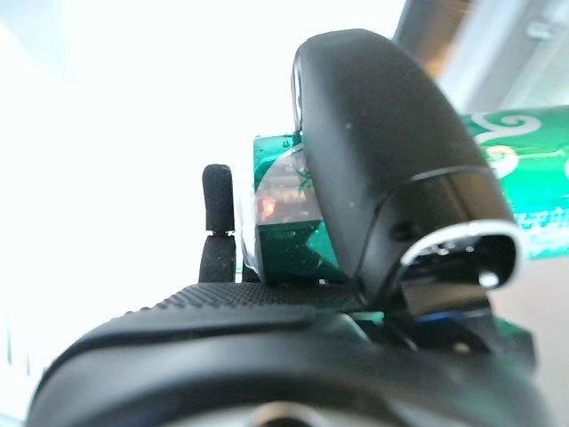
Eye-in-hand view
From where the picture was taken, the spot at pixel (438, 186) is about 4.7 cm away.
